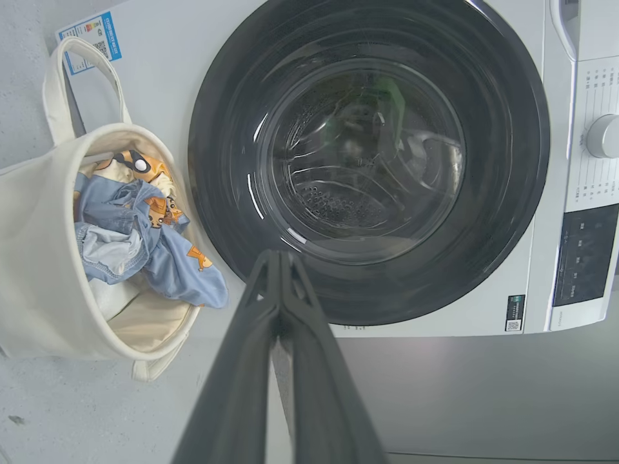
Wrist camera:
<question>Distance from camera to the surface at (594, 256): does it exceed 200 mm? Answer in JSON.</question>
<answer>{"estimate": true}</answer>
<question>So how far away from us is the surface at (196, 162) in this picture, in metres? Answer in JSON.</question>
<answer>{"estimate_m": 0.466}</answer>
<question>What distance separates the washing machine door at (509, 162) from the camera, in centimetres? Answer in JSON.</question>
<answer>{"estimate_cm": 42.2}</answer>
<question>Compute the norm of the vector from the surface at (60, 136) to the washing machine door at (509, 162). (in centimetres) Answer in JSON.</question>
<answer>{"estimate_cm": 54.1}</answer>
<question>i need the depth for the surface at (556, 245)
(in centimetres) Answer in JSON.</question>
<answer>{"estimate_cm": 49.7}</answer>
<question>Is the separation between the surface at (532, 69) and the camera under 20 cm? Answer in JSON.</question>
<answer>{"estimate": false}</answer>
